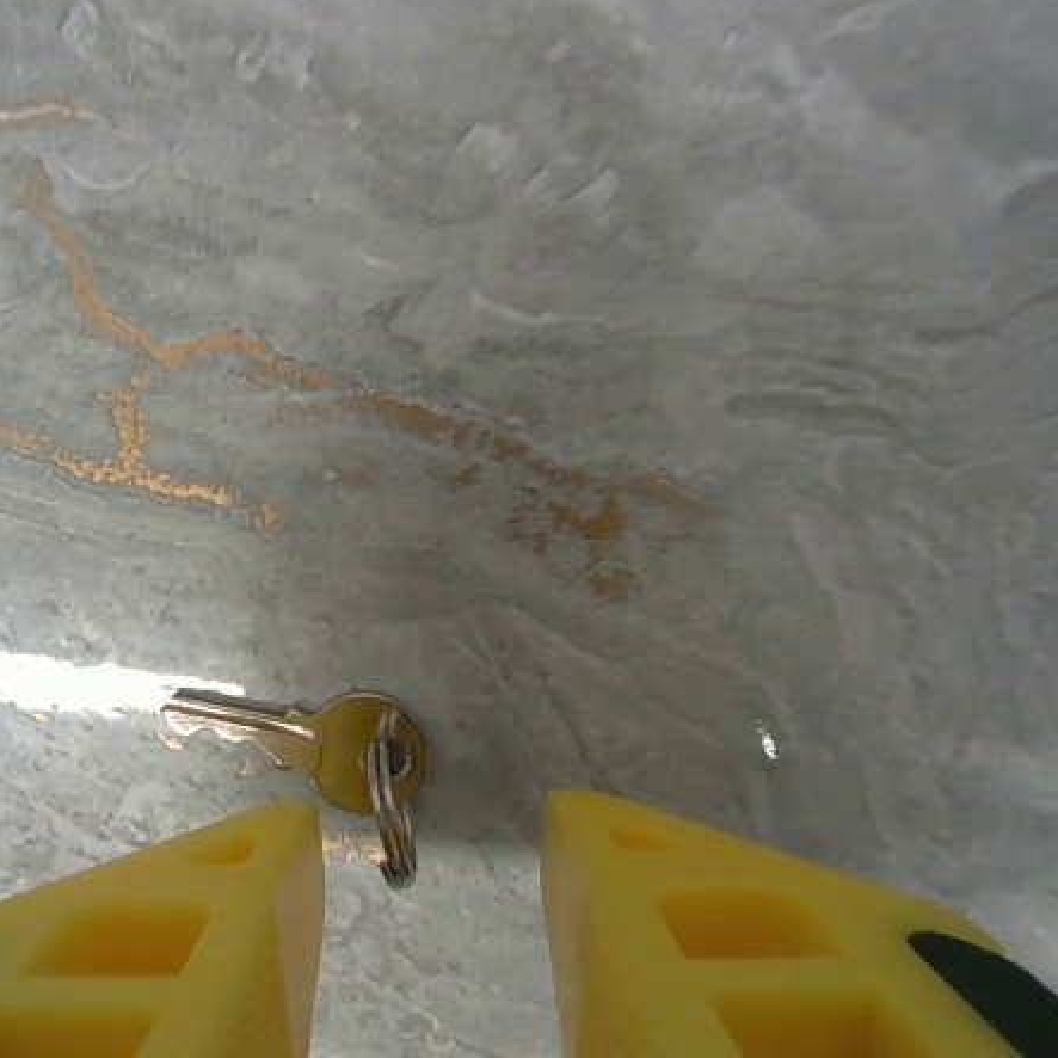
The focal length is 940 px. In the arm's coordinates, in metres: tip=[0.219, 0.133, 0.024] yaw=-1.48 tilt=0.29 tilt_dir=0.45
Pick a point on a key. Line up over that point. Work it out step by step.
Key: pixel (325, 741)
Where the gripper would land: (443, 777)
Offset right in the picture ≈ -0.013 m
Offset up in the picture ≈ 0.004 m
Picture right, in the arm's axes = (cos(yaw), sin(yaw)) = (cos(-1.48), sin(-1.48)) = (0.091, -0.996)
Picture up, in the arm's axes = (-sin(yaw), cos(yaw)) = (0.996, 0.091)
Move = offset right × picture right + offset up × picture up = -0.013 × (0.091, -0.996) + 0.004 × (0.996, 0.091) = (0.003, 0.013) m
Goal = tip + move = (0.219, 0.133) + (0.003, 0.013) = (0.222, 0.146) m
Length of the move = √(0.003² + 0.013²) = 0.013 m
Lined up before the move (within 0.02 m)? 0.013 < 0.02, so yes
